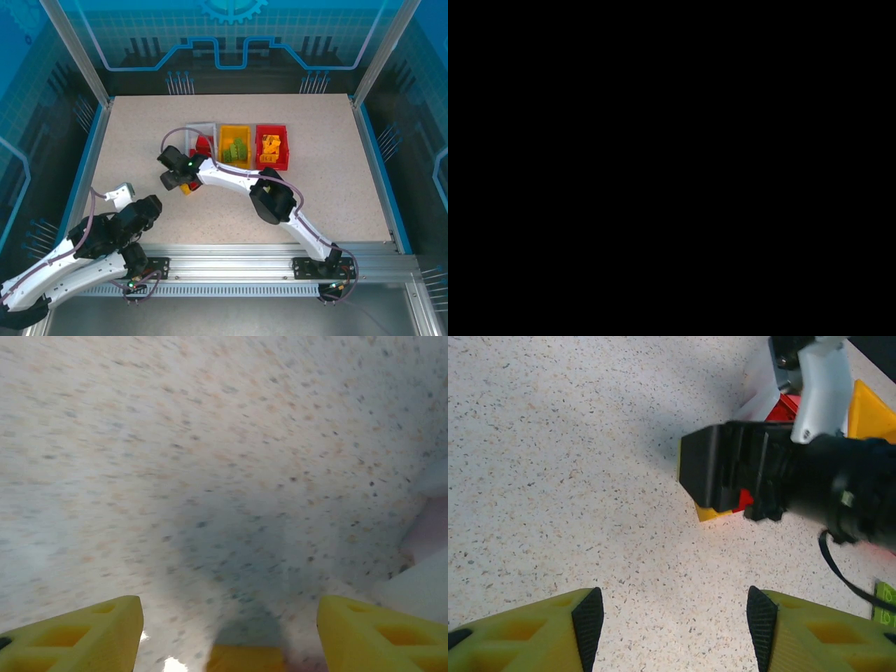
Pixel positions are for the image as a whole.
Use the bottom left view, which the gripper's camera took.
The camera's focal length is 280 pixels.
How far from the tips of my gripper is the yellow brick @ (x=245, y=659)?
roughly 0.042 meters
